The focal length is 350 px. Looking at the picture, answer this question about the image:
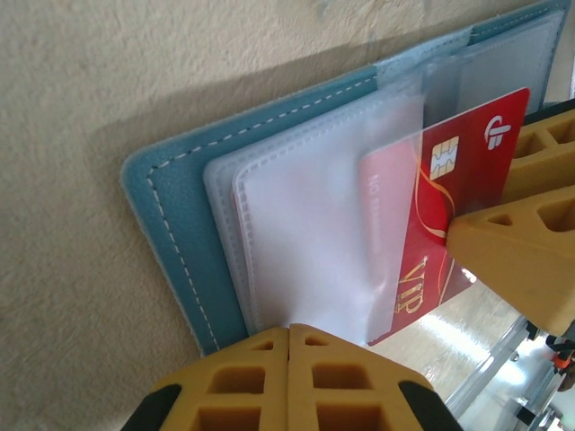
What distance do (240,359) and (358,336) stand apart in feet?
0.19

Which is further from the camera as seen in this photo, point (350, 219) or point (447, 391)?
point (447, 391)

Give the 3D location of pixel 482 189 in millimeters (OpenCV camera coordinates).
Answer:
(62, -8, 108)

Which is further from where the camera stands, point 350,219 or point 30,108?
point 350,219

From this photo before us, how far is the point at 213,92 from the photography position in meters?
0.06

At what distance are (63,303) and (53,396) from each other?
0.02 m

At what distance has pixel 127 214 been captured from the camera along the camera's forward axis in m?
0.06

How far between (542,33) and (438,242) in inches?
3.14

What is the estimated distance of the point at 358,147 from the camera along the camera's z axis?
0.267ft

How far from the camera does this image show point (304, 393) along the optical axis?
0.06m

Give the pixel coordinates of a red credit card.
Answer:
(476,171)

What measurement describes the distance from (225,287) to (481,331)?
255 mm

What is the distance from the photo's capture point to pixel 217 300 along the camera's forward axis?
8.0 cm

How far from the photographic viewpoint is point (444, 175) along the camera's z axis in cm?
9.7

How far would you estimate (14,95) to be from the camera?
0.05m

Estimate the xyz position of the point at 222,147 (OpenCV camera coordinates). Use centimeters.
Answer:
(-1.2, -1.2, 6.6)

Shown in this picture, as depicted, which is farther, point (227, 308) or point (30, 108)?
point (227, 308)

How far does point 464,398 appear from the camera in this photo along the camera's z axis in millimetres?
321
